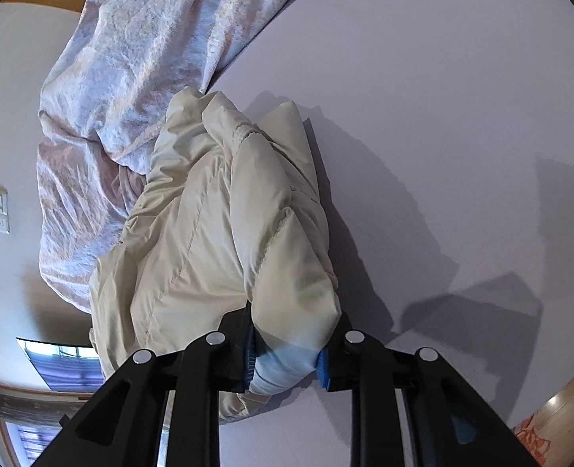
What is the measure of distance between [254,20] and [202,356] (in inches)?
16.14

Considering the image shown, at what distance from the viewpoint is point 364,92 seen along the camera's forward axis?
0.533 ft

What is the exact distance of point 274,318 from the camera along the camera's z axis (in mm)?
87

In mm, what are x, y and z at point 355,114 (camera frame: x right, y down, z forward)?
(52, -90, 166)

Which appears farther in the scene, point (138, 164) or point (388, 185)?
point (138, 164)

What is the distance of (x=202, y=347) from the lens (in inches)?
2.81

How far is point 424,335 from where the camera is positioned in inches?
4.55

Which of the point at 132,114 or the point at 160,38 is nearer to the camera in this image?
the point at 160,38

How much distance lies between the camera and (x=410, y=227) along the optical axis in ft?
0.431

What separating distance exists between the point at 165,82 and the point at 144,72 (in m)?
0.043

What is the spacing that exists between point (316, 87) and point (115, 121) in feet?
1.151

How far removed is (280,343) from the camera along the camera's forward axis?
0.085 m

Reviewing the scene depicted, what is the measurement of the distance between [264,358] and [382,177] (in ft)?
0.413

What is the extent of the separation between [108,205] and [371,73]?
503 mm

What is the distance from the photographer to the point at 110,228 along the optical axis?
1.418ft

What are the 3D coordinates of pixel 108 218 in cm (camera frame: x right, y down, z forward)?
(-37.6, -3.0, 41.3)

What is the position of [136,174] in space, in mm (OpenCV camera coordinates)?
(-300, -116, 409)

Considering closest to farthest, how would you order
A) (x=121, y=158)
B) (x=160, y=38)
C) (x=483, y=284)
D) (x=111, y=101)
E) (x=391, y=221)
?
1. (x=483, y=284)
2. (x=391, y=221)
3. (x=160, y=38)
4. (x=111, y=101)
5. (x=121, y=158)

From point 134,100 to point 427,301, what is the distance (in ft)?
1.470

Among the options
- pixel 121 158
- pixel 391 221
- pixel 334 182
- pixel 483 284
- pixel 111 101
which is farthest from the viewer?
pixel 121 158

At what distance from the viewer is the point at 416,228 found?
0.129 m

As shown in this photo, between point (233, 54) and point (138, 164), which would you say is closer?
point (233, 54)

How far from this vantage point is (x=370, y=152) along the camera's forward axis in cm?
15.5
